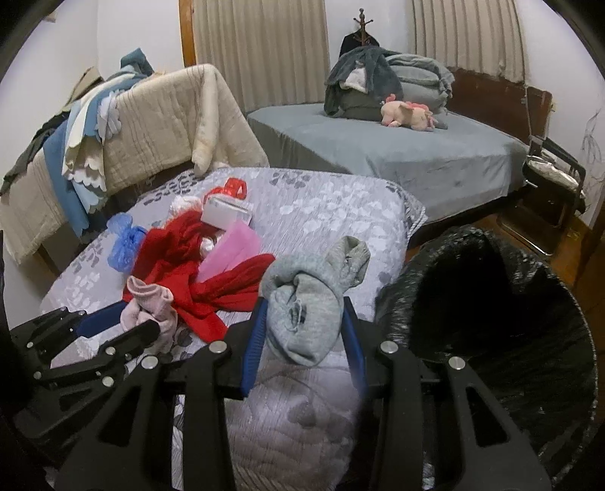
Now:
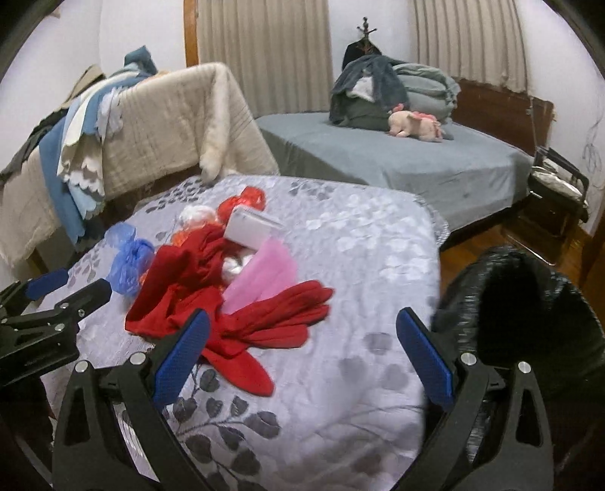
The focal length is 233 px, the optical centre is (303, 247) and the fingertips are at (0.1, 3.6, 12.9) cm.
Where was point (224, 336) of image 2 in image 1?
[197, 300]
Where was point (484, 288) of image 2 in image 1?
[434, 265]
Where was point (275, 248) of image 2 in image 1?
[239, 229]
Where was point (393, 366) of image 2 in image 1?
[331, 329]
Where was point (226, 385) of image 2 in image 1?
[197, 340]
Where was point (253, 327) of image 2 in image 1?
[219, 292]
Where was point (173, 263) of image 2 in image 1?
[159, 243]
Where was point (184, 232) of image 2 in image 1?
[174, 219]
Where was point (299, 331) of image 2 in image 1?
[257, 296]
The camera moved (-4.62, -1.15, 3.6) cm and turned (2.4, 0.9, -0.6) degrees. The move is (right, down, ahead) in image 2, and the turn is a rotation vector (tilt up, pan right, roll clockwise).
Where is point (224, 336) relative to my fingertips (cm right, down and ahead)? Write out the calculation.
In image 1: (197, 300)
Lens distortion: too large to triangulate
Depth by eye: about 16.8 cm
Right of the camera: about -6.3 cm
Down from the camera: about 7.1 cm
Offset = (right, down, depth) - fingertips = (-6.3, 7.1, 16.8) - (0.1, 3.6, 12.9) = (-6.4, 3.5, 3.9) cm
Would closing now pinch that exact spot? no
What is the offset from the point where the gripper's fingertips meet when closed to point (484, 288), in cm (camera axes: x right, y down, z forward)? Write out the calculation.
In image 1: (434, 265)
Lens distortion: too large to triangulate
Depth by eye: about 17.0 cm
Right of the camera: about 17.4 cm
Down from the camera: about 3.9 cm
Offset = (right, down, depth) - fingertips = (17.4, 3.9, 17.0) - (0.1, 3.6, 12.9) = (17.3, 0.3, 4.1) cm
Would closing now pinch that exact spot? no
